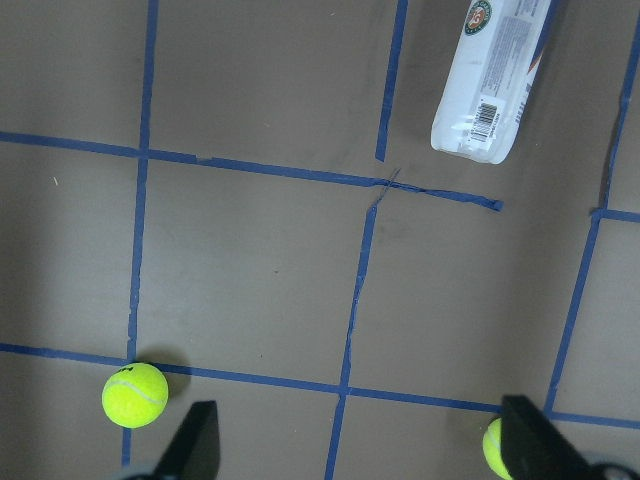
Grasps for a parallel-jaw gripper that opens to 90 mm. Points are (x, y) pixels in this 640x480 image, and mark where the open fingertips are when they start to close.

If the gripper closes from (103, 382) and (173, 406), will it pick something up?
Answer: Yes

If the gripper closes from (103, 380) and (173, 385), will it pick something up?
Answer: Yes

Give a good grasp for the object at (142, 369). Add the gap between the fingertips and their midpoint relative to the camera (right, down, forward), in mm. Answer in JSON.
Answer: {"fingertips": [[106, 368], [171, 413]], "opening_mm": 85, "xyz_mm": [-196, 161, 500]}

